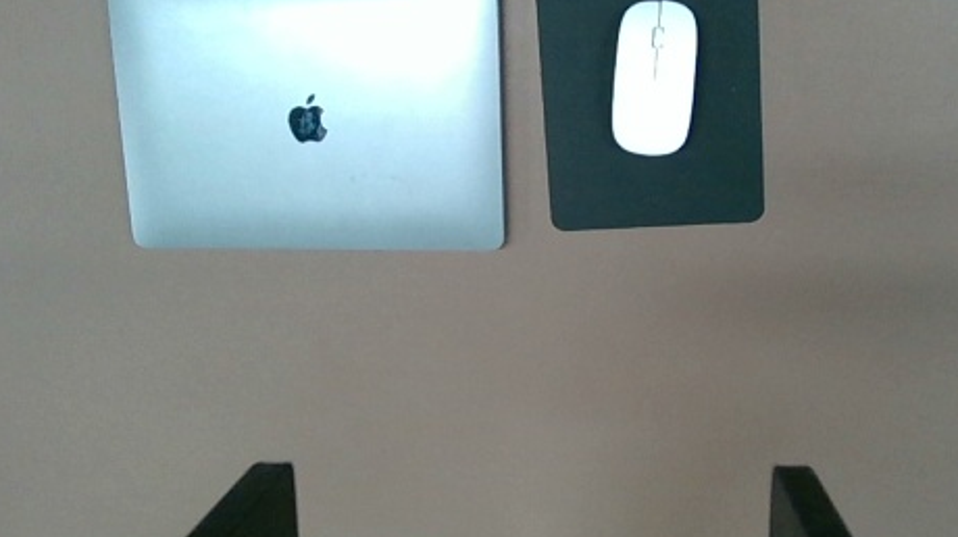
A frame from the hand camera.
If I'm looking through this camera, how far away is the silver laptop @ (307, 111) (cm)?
The depth is 62.2 centimeters.
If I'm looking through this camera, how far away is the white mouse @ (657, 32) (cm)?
The depth is 58.6 centimeters.
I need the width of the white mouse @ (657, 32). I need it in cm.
5.8 centimeters, roughly.
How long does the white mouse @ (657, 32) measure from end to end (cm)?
I make the white mouse @ (657, 32) about 11.2 centimeters.
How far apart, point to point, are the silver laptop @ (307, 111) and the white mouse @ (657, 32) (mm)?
The distance is about 274 millimeters.
